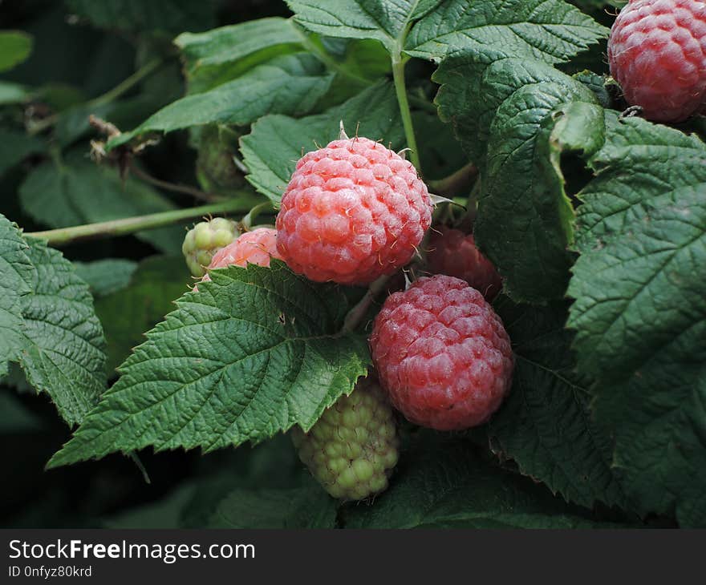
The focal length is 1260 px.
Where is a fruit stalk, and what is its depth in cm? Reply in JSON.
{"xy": [138, 222], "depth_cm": 20.1}
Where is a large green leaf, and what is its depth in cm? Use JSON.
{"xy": [229, 367], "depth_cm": 15.9}
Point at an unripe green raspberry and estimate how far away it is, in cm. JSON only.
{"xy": [351, 443], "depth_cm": 16.2}
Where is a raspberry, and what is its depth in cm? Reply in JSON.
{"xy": [442, 353], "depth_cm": 15.8}
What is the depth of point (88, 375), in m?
0.17
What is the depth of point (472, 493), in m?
0.17
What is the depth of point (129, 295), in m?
0.23
